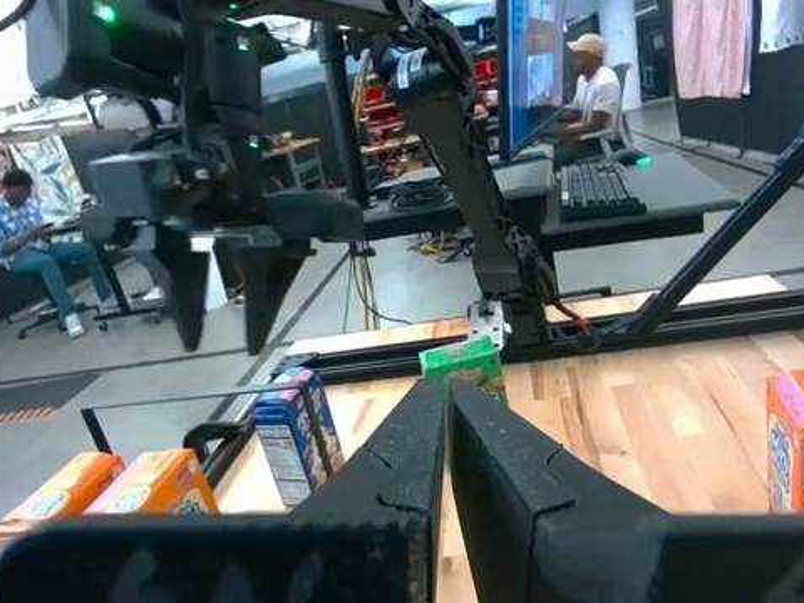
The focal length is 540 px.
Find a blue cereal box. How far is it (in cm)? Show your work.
Pixel: (283, 419)
Opposite edges: (263, 448), (332, 421)
Size in the image = sqrt((332 - 263)**2 + (448 - 421)**2) = 74 px
Actual size ~ 7.4 cm
Distance from the camera = focal length * actual size / size in the image = 540 * 7.4 / 74 = 54.0 cm
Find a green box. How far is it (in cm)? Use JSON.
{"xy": [466, 360], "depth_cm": 51.1}
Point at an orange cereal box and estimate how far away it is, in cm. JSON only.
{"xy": [161, 486], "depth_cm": 34.0}
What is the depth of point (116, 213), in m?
0.305
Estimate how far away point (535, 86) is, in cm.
108.6
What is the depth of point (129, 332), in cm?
415.6
